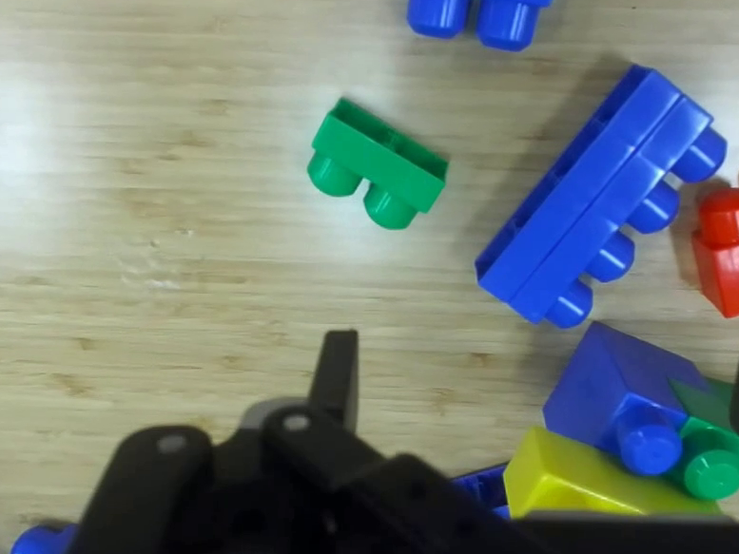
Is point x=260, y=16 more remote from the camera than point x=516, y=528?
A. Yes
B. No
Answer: A. Yes
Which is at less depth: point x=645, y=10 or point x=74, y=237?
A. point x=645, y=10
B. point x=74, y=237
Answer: A. point x=645, y=10
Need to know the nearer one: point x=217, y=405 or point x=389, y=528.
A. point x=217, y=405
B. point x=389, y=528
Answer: B. point x=389, y=528
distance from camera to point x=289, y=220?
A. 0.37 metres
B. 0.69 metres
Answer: A. 0.37 metres
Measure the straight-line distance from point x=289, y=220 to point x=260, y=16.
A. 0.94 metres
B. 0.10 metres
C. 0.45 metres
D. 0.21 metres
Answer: B. 0.10 metres
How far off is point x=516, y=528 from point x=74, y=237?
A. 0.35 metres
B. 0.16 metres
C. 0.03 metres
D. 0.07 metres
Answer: A. 0.35 metres
